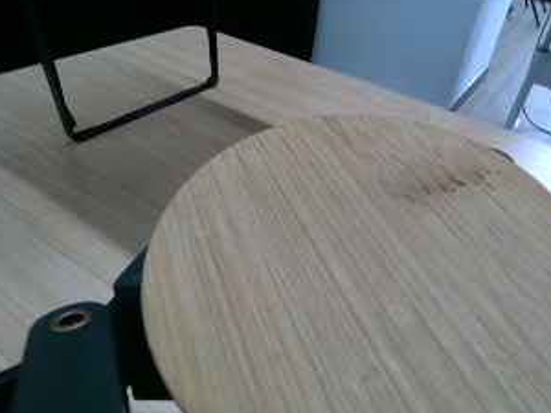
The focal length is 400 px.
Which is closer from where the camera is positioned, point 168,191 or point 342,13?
point 168,191

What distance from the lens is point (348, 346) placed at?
0.059m

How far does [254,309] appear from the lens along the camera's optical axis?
0.065 m

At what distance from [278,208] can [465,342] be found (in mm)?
41

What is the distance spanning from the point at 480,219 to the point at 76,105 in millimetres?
493

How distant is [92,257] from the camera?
30.1 centimetres

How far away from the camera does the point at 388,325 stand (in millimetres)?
60

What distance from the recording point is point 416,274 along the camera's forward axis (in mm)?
66

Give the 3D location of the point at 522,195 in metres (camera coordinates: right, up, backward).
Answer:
(0.050, 0.002, -0.075)

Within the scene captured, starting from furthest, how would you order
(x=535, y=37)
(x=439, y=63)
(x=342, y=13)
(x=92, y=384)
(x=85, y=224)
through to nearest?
(x=535, y=37) → (x=342, y=13) → (x=439, y=63) → (x=85, y=224) → (x=92, y=384)

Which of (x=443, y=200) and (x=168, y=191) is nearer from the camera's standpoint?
(x=443, y=200)

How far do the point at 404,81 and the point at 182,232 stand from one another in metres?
1.922

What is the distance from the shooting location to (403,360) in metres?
0.057

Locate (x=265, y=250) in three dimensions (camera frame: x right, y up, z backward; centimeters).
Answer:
(-0.2, -0.8, -7.3)

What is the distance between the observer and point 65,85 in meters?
0.511

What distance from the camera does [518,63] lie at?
2.463 metres

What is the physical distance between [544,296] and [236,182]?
0.199 feet

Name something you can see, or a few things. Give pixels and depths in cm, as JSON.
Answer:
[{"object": "lid", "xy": [381, 265], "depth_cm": 6.8}]
